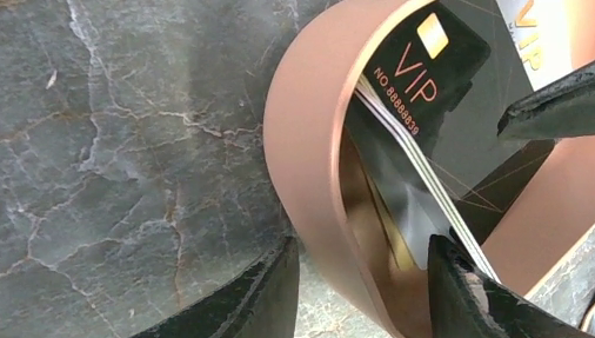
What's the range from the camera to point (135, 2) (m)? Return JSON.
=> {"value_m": 0.123}
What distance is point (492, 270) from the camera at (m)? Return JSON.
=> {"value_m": 0.169}
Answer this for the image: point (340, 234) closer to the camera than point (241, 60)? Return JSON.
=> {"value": true}
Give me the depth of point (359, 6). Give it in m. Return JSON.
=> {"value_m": 0.130}
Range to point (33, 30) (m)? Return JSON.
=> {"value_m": 0.115}
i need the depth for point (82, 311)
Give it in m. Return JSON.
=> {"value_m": 0.131}
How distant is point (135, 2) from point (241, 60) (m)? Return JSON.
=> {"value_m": 0.028}
